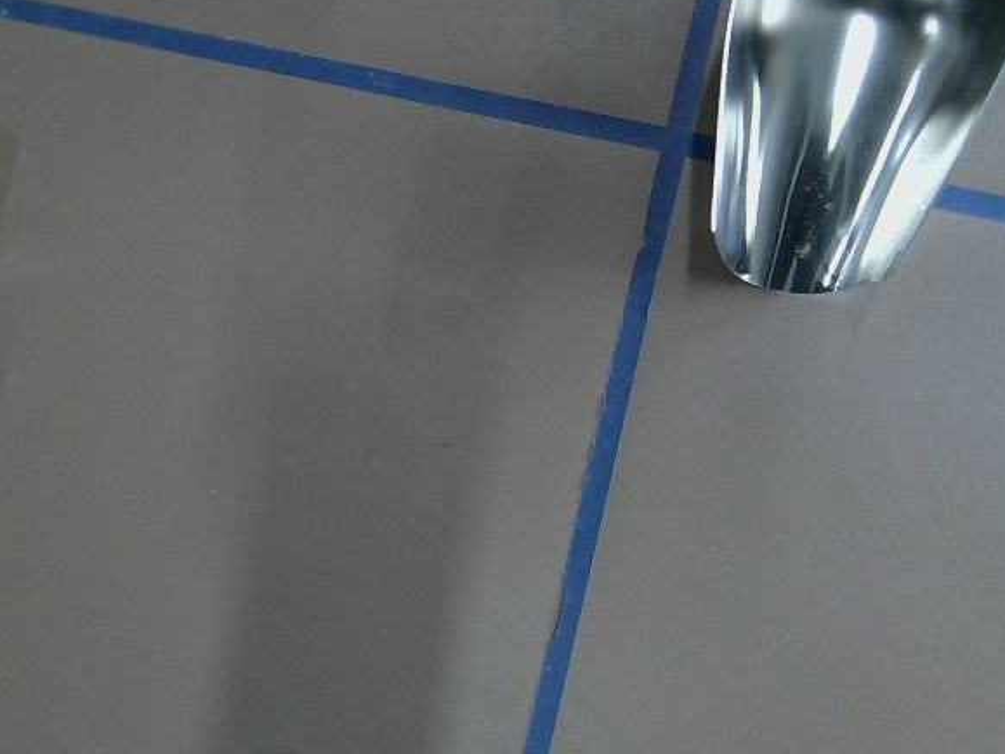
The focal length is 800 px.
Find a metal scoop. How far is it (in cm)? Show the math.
Location: (861, 94)
Edges: (719, 93), (981, 113)
Size in pixels = sqrt((981 - 719)^2 + (113 - 93)^2) = 263 px
Physical size ≈ 9.1 cm
Depth = focal length * physical size / size in pixels = 800 * 9.1 / 263 = 27.7 cm
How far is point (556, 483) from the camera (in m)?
0.319
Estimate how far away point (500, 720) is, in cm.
31.9
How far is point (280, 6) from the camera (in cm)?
33.1
